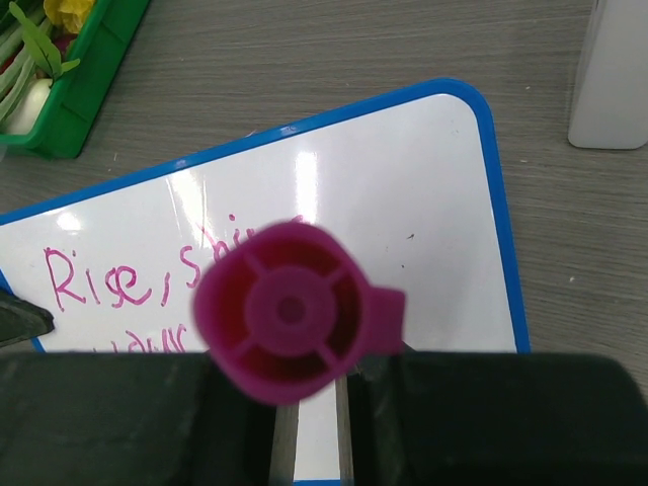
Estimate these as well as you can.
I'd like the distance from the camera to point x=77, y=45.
Roughly 46.7 cm.
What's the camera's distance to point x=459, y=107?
Roughly 15.7 cm.
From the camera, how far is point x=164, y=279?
Roughly 22.4 cm.
